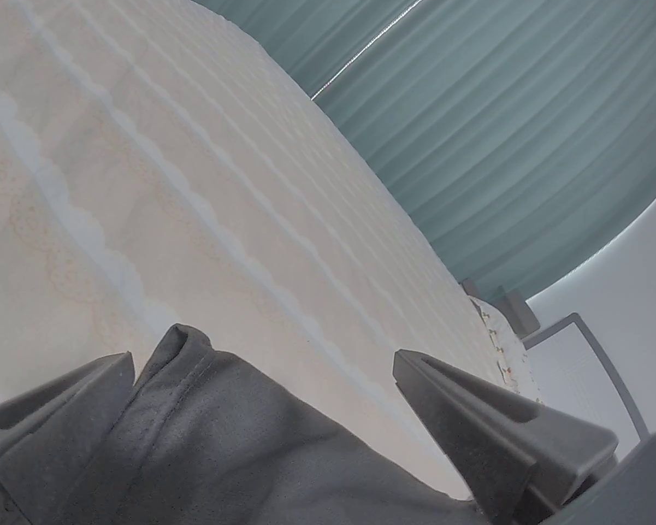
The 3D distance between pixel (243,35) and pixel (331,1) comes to 607 mm.
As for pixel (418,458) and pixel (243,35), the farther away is pixel (243,35).
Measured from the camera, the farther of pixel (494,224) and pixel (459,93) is pixel (494,224).
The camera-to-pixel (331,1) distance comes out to 1008 mm.
